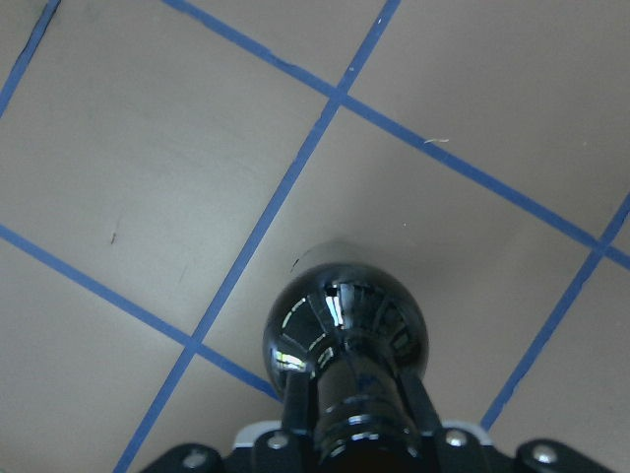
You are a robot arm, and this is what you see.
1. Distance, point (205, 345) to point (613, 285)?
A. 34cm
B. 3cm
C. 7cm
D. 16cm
A. 34cm
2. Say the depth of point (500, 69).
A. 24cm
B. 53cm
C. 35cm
C. 35cm
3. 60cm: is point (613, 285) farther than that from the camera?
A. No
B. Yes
A. No
